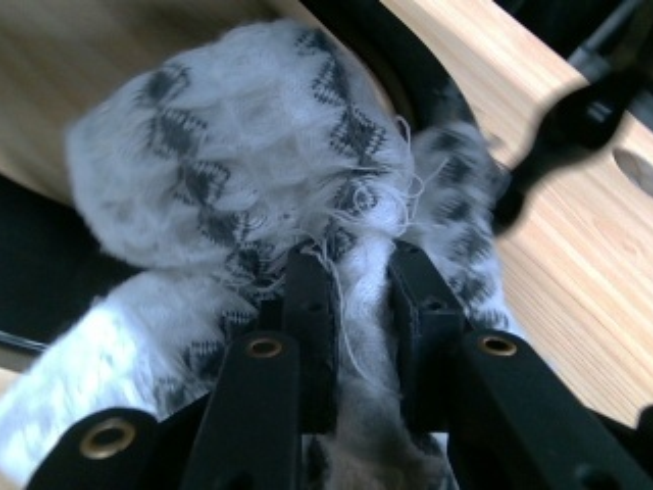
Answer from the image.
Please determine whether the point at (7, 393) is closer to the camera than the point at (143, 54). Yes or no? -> Yes.
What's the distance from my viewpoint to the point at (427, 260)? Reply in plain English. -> The depth is 9.1 cm.
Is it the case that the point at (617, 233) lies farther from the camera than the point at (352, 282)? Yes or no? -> Yes.
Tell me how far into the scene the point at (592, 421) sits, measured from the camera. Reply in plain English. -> It's about 5.4 cm away.
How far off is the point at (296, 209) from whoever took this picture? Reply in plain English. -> The depth is 9.7 cm.
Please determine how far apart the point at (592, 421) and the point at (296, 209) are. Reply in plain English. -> roughly 6.5 cm
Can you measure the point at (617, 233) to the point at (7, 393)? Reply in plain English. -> Around 27.1 cm.
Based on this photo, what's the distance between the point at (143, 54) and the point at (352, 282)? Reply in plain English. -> Around 14.5 cm.
